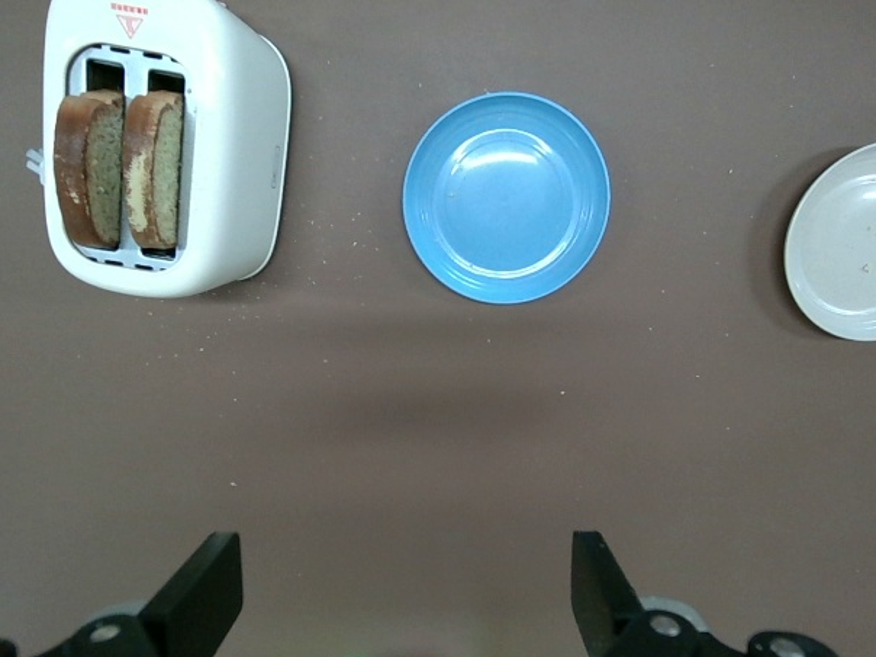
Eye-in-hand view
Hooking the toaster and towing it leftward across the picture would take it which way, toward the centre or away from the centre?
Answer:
away from the centre
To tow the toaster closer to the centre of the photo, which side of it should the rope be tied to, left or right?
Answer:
right
